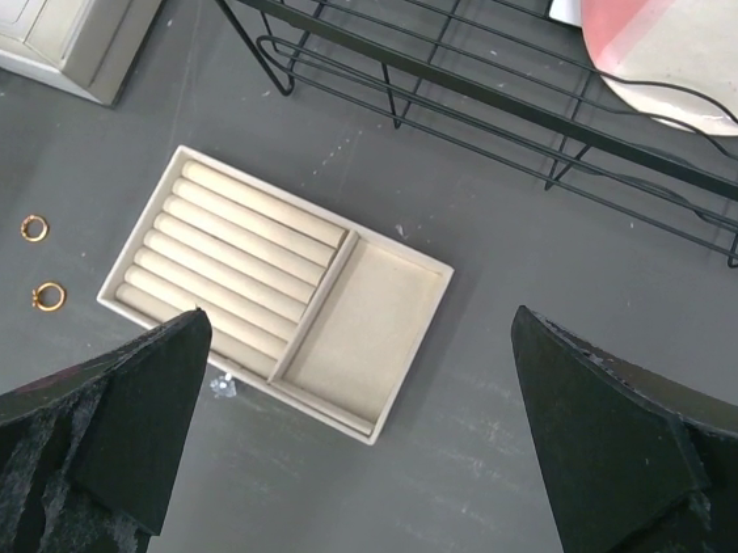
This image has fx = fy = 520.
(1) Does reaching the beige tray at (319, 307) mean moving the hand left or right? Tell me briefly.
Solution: Looks like left.
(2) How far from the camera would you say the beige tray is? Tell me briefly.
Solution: Estimated at 0.380 m.
